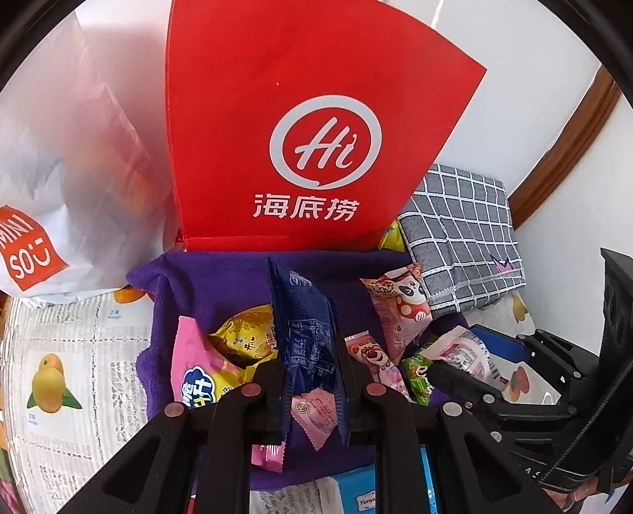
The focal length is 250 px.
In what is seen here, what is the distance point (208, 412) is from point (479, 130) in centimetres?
47.2

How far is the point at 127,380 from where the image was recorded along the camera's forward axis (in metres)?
0.158

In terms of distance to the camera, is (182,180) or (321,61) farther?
(182,180)

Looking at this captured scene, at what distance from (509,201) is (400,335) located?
535 millimetres

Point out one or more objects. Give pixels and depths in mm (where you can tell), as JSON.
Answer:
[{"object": "green packet", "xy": [416, 376], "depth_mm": 209}, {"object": "small bear packet", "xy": [369, 353], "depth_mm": 224}, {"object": "purple towel", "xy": [218, 280], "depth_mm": 233}, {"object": "dark blue snack packet", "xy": [306, 321], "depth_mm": 123}, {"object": "white Miniso bag", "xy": [38, 190]}, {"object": "red paper bag", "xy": [299, 137], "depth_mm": 159}]

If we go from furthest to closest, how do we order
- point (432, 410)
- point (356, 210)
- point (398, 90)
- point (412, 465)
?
point (356, 210) → point (398, 90) → point (432, 410) → point (412, 465)

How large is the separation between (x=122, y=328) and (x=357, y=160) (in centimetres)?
26.3

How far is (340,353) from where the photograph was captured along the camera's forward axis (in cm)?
9.9

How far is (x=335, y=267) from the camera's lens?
0.897 feet

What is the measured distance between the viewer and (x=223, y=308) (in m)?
0.227

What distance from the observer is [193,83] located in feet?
0.346

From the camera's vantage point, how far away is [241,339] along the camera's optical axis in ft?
0.555

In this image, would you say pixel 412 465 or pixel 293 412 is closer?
pixel 412 465

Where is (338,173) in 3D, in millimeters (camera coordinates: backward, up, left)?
(-194, 67, -18)

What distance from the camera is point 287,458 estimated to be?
0.509 ft

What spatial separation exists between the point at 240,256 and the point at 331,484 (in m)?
0.215

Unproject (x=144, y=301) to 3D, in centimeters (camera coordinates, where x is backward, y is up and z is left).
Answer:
(-20.9, -4.2, 17.4)

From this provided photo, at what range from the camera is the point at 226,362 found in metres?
0.149
